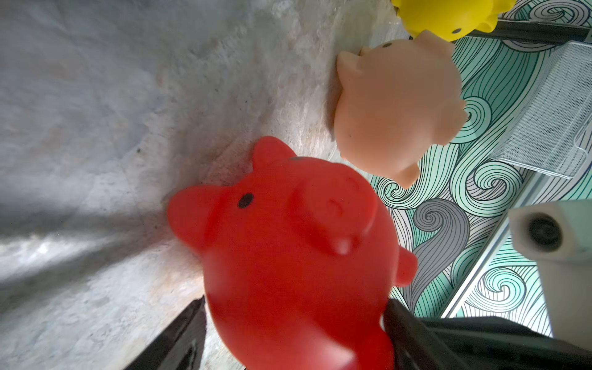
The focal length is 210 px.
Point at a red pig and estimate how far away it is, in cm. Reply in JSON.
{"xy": [288, 250], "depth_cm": 7.7}
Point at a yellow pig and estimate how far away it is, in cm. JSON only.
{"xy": [449, 15], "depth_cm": 21.4}
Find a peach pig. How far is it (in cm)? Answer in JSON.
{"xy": [394, 105], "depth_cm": 16.7}
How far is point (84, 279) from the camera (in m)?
0.079
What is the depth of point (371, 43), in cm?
23.3
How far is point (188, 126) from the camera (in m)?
0.092
